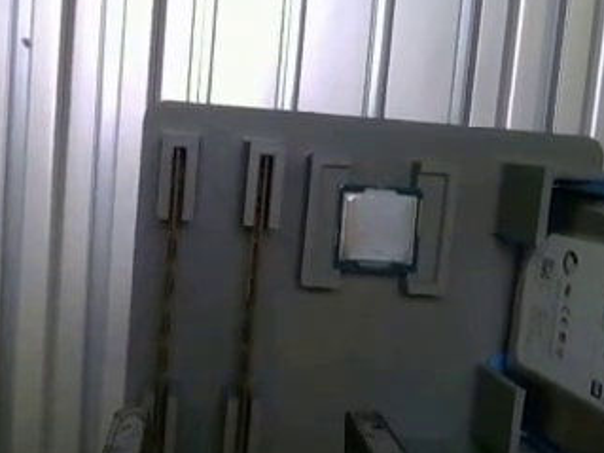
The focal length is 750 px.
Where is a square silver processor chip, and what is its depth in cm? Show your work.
Location: (375, 213)
Endpoints: (376, 271), (380, 187)
Span in pixels = √((380 − 376)² + (271 − 187)²) = 84 px
Physical span ≈ 3.6 cm
Depth = focal length × physical span / span in pixels = 750 × 3.6 / 84 = 32.1 cm
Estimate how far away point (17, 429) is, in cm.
34.7
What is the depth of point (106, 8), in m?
0.326
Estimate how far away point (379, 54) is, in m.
0.330
